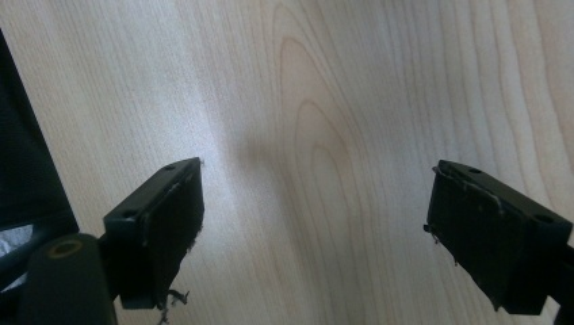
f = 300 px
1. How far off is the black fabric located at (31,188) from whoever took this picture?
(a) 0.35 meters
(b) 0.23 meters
b
